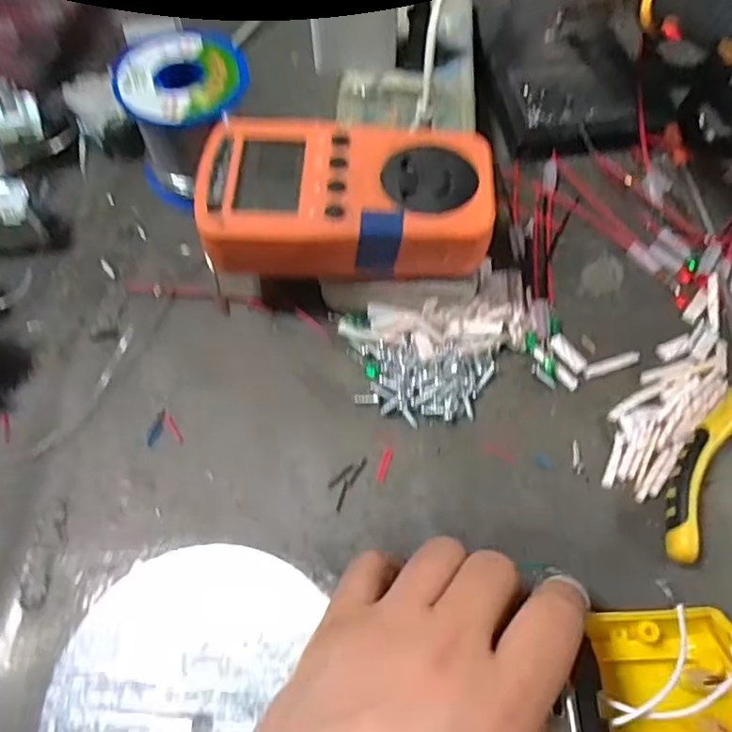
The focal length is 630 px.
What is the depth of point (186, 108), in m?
0.31
